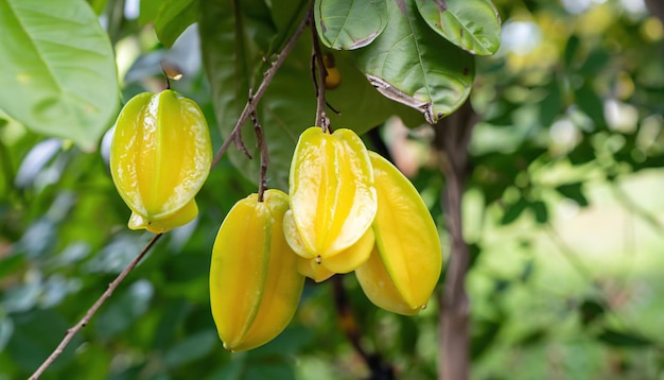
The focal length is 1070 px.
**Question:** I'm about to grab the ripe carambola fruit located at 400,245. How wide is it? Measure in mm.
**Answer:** 53mm

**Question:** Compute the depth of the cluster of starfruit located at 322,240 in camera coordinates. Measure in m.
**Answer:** 0.617m

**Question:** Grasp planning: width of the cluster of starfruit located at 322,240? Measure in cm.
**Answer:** 14.0cm

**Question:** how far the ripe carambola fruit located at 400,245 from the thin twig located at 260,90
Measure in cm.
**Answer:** 12.8cm

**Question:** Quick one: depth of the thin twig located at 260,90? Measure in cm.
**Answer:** 65.6cm

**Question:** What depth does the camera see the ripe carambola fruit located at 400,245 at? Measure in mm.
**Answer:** 649mm

